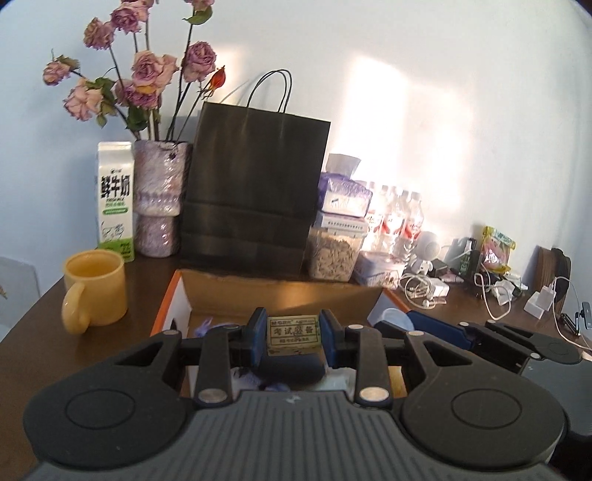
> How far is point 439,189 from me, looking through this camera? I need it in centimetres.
approximately 70.2 cm
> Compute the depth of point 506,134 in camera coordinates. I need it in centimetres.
approximately 67.2 cm
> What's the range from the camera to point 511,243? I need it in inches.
approximately 31.0 in
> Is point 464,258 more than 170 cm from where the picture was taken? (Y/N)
N
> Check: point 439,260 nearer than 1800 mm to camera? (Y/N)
Y
